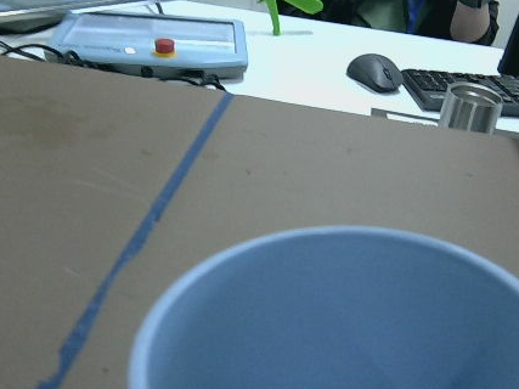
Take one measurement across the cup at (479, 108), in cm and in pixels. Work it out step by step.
Physical size ≈ 5.6 cm
Edges: (443, 102), (499, 112)
Size in pixels = √((499 − 443)² + (112 − 102)²) = 57 px
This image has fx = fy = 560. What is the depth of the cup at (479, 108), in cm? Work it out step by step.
Depth = focal length × physical size / size in pixels = 560 × 5.6 / 57 = 55.0 cm
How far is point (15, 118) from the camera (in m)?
0.46
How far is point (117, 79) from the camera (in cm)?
55.3
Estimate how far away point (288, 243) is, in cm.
16.3
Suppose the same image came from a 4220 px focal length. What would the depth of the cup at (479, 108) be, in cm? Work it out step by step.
Depth = focal length × physical size / size in pixels = 4220 × 5.6 / 57 = 414.6 cm
